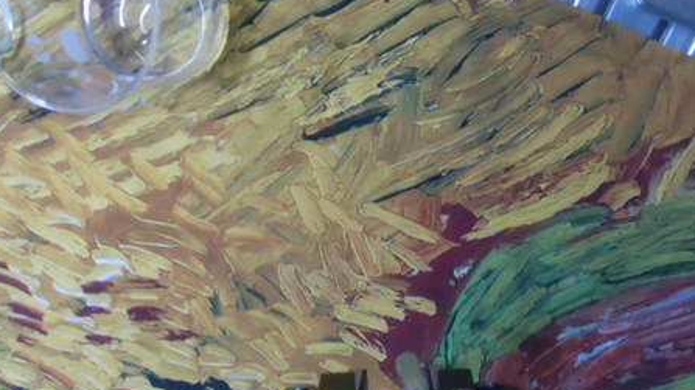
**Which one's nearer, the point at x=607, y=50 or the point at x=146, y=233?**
The point at x=607, y=50.

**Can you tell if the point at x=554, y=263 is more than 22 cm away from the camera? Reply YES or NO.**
YES.

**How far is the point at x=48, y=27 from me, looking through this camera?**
46.8 cm.

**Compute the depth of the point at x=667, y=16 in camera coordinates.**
41.6 cm.

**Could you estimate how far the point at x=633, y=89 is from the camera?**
43.6 cm.

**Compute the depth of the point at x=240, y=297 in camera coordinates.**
51.2 cm.

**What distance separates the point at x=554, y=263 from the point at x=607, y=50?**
14.6 cm.

